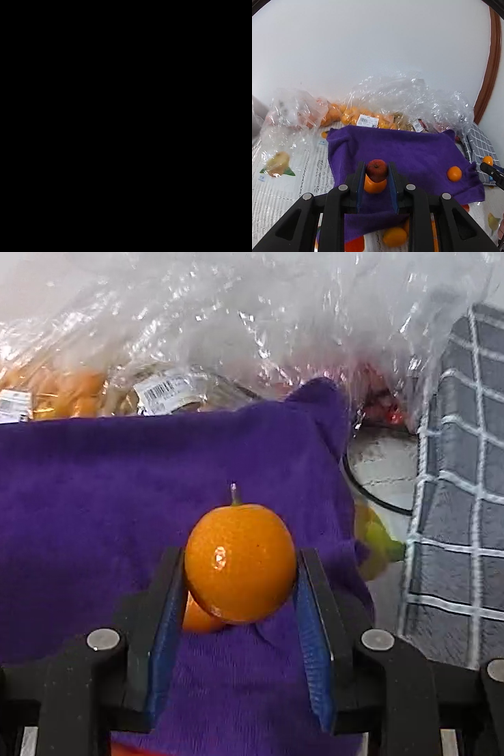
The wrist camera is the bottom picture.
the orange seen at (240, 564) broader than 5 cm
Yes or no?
No.

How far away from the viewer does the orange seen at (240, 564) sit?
~10.0 cm.

